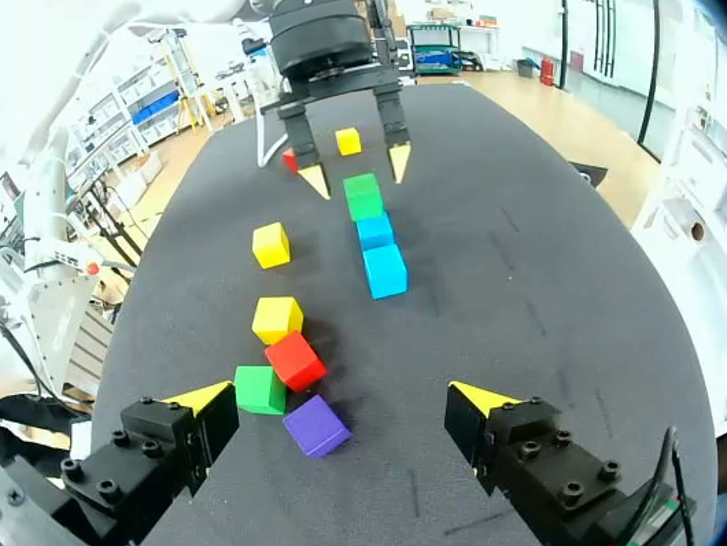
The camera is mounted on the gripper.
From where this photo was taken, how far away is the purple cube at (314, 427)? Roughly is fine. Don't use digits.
sixteen centimetres
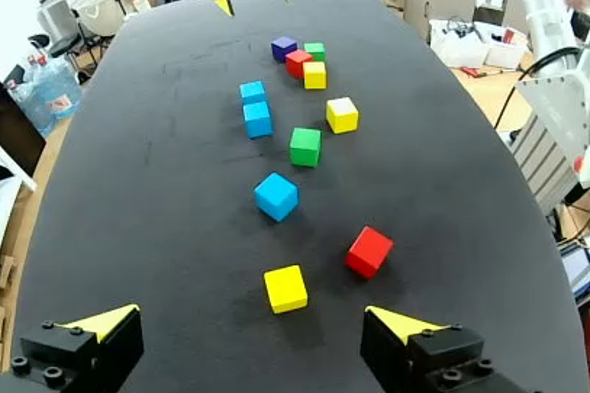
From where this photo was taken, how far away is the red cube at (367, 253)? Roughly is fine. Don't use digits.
twenty-five centimetres
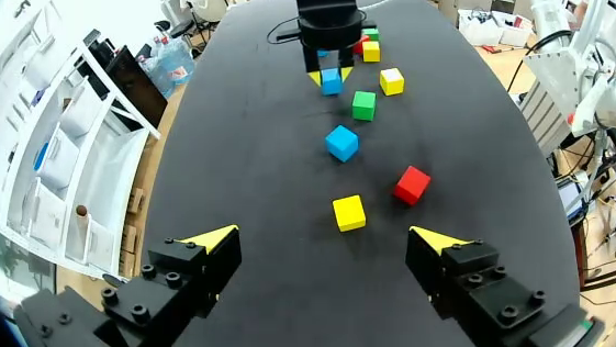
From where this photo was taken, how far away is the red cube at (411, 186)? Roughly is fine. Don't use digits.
twenty-five centimetres
